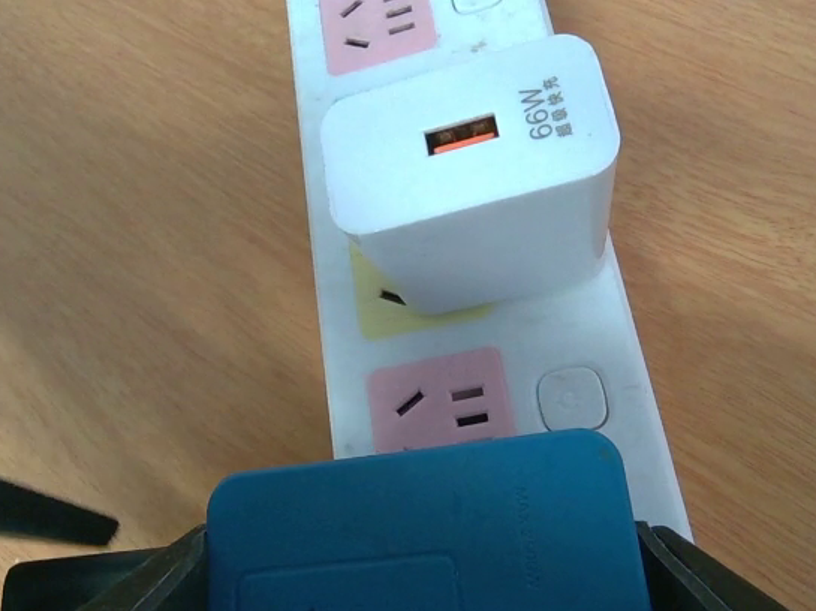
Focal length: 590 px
Consider two claims. First: the long white power strip at (562, 354) is farther from the lens than the blue plastic plug at (455, 578). Second: the blue plastic plug at (455, 578) is farther from the lens than the long white power strip at (562, 354). Which one is correct, the first claim or the second claim?
the first claim

If the arm drove the camera straight at either of the long white power strip at (562, 354) or the blue plastic plug at (455, 578) at the same speed, which would leave more time to stop before impact?
the long white power strip

